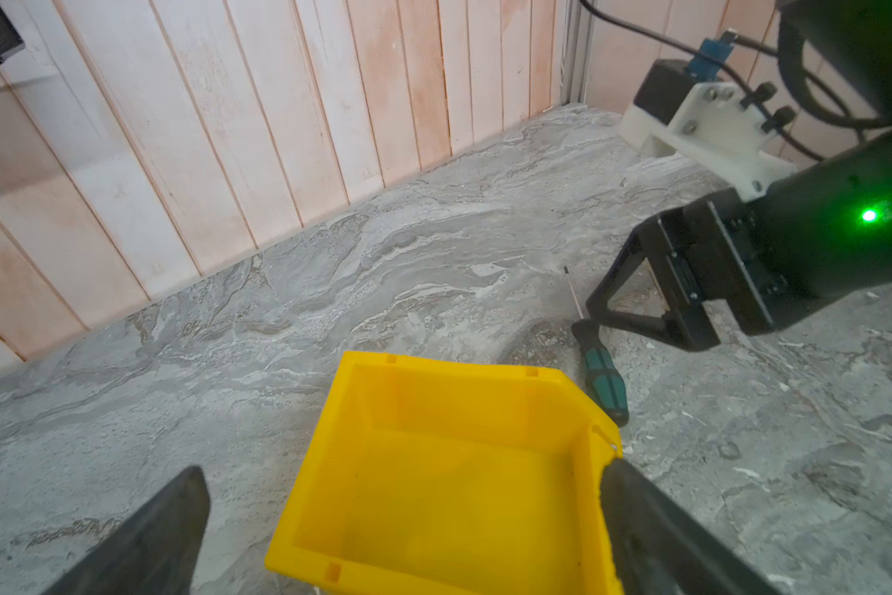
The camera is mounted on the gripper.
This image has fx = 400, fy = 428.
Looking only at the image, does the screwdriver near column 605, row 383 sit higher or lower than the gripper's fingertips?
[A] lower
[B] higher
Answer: B
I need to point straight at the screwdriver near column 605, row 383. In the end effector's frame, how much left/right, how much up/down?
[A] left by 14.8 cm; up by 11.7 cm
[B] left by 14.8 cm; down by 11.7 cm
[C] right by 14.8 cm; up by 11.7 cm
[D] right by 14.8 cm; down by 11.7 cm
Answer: D
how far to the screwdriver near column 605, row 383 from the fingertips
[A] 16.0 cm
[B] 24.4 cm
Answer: B
